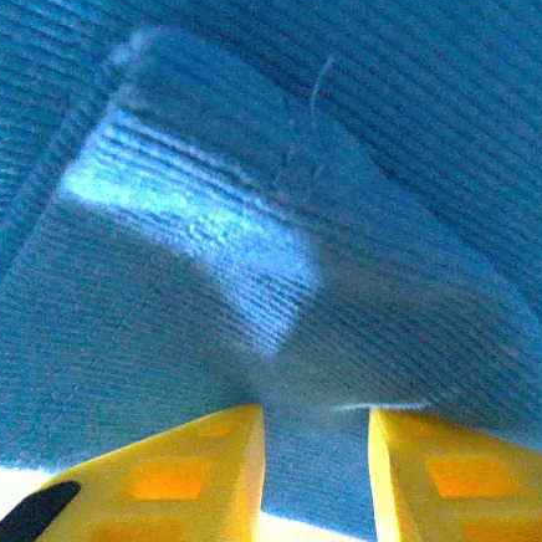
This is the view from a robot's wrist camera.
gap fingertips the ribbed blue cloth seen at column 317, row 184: 5.4 cm
